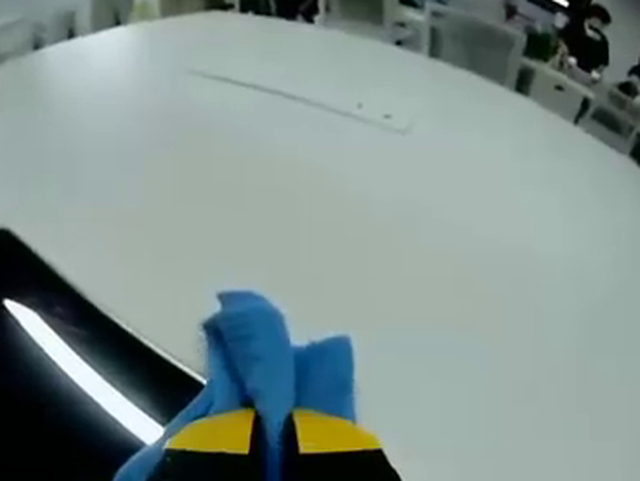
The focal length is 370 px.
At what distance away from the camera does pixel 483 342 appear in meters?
0.182

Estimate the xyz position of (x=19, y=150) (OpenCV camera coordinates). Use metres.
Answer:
(-0.258, -0.084, 0.235)

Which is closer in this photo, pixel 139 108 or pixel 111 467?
pixel 111 467

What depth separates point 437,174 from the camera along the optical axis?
0.315 meters

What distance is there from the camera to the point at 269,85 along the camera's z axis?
0.410 metres

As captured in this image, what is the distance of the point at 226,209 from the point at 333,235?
6.8 cm

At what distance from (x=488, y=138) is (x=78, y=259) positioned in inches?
18.23

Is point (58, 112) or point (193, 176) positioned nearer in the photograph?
point (193, 176)

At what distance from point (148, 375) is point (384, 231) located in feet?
0.538

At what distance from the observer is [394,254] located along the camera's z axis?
0.220 metres

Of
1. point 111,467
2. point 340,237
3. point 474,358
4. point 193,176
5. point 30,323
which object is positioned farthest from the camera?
point 193,176

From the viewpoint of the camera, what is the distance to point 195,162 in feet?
0.837

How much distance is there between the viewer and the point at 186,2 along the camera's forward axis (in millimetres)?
3119

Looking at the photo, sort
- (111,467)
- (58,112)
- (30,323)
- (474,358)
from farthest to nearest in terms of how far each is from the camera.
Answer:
(58,112), (474,358), (30,323), (111,467)

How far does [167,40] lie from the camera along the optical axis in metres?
0.568

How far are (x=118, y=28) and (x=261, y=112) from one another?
0.650m

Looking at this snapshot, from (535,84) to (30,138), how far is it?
2.816 meters

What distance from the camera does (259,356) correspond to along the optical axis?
11.4 cm

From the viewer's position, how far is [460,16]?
1238mm

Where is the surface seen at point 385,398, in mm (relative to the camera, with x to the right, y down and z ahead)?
(31, 68, 148)

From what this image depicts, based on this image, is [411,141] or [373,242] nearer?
[373,242]

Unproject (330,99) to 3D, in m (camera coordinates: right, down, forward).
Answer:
(0.016, -0.162, 0.405)

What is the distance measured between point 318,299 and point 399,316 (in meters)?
0.043
